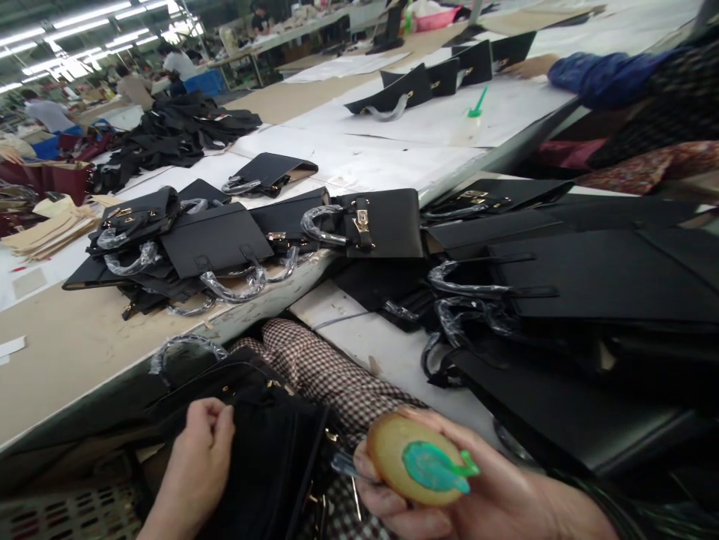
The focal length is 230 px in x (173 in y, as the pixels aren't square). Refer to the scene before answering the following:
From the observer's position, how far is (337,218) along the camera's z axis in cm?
50.3

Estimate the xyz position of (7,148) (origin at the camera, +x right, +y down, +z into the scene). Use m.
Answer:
(-1.721, -0.826, 0.635)

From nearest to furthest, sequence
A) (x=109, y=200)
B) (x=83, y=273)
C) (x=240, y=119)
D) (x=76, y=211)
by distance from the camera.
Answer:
(x=83, y=273), (x=76, y=211), (x=109, y=200), (x=240, y=119)

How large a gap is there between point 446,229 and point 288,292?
350 mm

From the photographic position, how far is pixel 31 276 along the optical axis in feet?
1.357

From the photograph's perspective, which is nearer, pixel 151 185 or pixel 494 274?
pixel 494 274

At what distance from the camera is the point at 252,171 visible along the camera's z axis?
2.120 ft

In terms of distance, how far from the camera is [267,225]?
0.480m

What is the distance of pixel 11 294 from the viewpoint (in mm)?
365

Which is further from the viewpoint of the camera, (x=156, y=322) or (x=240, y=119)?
(x=240, y=119)

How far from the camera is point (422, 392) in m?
0.458

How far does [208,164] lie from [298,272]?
2.669 ft

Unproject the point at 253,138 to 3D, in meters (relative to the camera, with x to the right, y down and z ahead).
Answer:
(-0.441, -0.749, 0.902)

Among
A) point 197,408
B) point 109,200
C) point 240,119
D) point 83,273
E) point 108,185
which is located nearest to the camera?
point 197,408

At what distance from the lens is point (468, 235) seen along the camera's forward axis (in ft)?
1.703

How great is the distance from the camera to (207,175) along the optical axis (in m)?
0.693

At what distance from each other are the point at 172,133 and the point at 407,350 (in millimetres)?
1439

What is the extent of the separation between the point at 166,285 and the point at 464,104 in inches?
46.58

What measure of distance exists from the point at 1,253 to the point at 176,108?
108.1 cm

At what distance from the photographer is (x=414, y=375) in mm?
480

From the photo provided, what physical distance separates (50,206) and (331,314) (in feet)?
3.715

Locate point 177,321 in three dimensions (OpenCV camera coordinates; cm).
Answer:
(-33.7, 13.1, 35.7)
